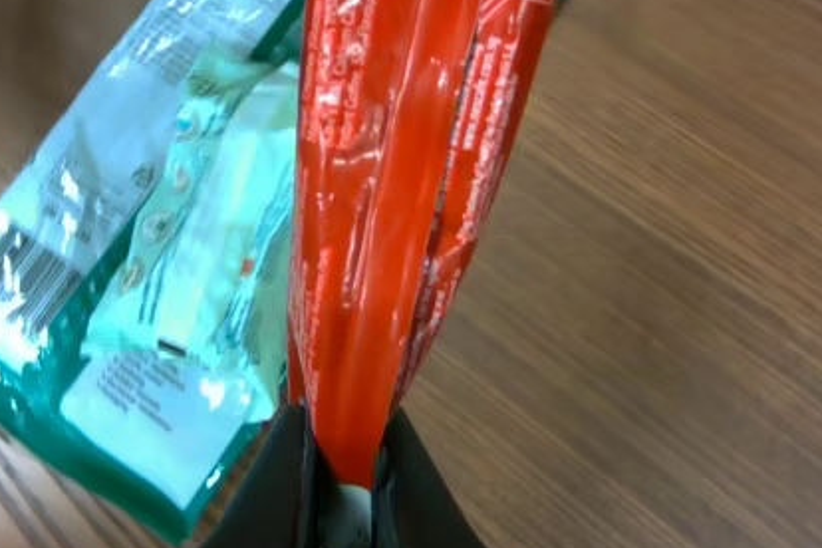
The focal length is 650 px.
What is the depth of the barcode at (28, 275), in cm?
23.9
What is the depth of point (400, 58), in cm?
7.5
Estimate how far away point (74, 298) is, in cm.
24.1
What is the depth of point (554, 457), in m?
0.22
